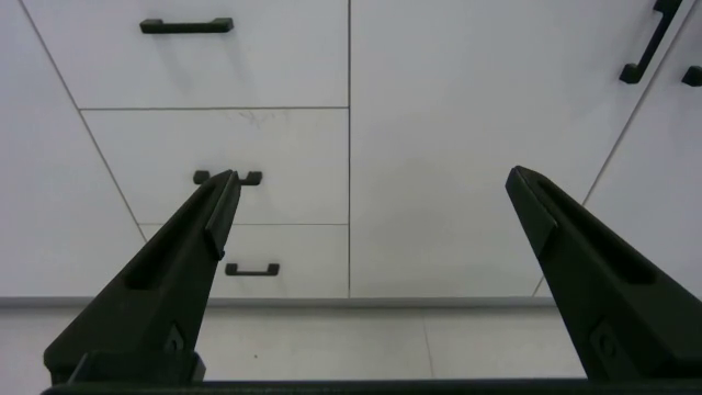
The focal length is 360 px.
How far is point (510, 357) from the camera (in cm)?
77.4
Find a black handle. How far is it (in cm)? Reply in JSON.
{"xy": [151, 26], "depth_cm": 41.1}
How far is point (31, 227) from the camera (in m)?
0.650
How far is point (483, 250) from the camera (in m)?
0.668
